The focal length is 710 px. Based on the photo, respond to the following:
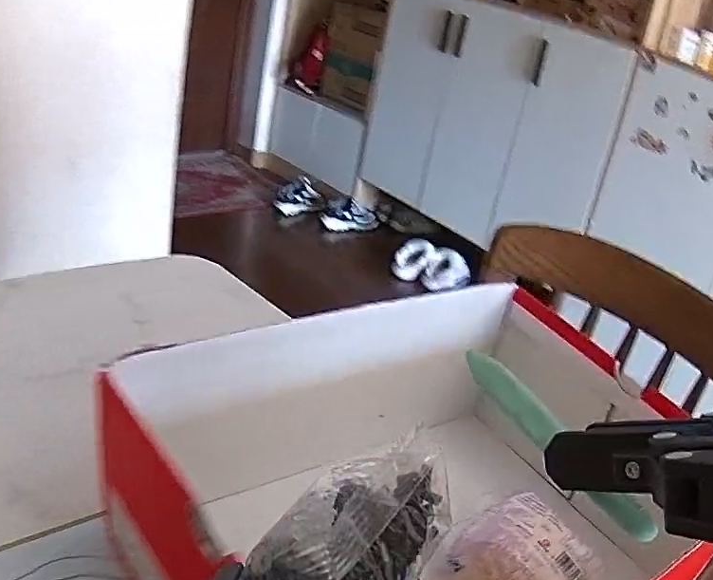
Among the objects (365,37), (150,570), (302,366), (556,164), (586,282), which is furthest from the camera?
(365,37)

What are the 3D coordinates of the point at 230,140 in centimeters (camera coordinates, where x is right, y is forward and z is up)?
(-58.2, 329.1, 72.0)

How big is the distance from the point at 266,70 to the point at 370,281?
1196mm

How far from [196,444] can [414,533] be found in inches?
9.54

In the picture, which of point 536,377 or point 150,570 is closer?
point 150,570

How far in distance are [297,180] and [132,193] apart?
1.780 m

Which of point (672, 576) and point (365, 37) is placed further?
point (365, 37)

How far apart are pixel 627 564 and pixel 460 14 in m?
2.167

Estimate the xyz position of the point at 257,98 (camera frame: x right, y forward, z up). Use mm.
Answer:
(-432, 3109, 871)

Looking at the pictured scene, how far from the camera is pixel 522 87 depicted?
6.967 feet

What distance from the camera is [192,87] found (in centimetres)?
307.2

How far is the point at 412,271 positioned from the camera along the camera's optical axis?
2.459 meters

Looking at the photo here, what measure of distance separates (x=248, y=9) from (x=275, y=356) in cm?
299.4

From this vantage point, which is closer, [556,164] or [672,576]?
[672,576]

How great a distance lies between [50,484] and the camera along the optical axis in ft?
1.230

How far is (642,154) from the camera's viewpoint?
1.858 metres

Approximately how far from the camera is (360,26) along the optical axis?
2.626m

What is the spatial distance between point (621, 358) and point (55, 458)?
679 mm

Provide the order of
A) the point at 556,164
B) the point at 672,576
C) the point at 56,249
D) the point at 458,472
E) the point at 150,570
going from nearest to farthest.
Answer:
1. the point at 672,576
2. the point at 150,570
3. the point at 458,472
4. the point at 56,249
5. the point at 556,164

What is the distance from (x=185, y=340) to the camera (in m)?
0.536

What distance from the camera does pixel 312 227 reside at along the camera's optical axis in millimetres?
2759

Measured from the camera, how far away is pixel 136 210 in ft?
4.388

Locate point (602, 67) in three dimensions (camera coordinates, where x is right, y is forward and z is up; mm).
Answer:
(704, 1901, 657)
